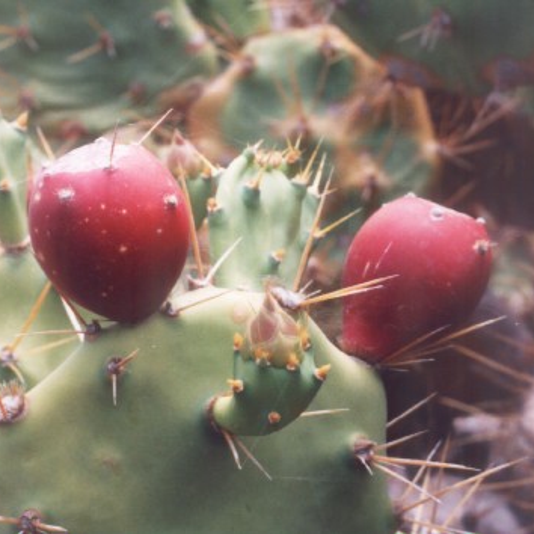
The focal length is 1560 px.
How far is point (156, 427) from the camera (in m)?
0.499
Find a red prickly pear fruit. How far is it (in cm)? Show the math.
Position in the image: (110, 230)
Endpoints: (80, 147), (142, 319)
Span in the image = √((142 − 80)² + (319 − 147)²) = 183 px
Real span ≈ 5.5 cm
Distance = focal length × real span ÷ span in the image = 1560 × 5.5 ÷ 183 = 46.9 cm
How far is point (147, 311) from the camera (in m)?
0.500
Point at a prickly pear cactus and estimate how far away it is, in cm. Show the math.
Position in the image: (322, 110)
Endpoints: (219, 77), (436, 156)
Span in the image = √((436 − 219)² + (156 − 77)²) = 231 px
Real span ≈ 10.5 cm
Distance = focal length × real span ÷ span in the image = 1560 × 10.5 ÷ 231 = 70.9 cm
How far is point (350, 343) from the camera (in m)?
0.550
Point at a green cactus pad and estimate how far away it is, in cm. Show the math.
Position in the image: (258, 222)
Endpoints: (252, 288), (266, 156)
Span in the image = √((266 − 252)² + (288 − 156)²) = 133 px
Real span ≈ 4.7 cm
Distance = focal length × real span ÷ span in the image = 1560 × 4.7 ÷ 133 = 55.1 cm
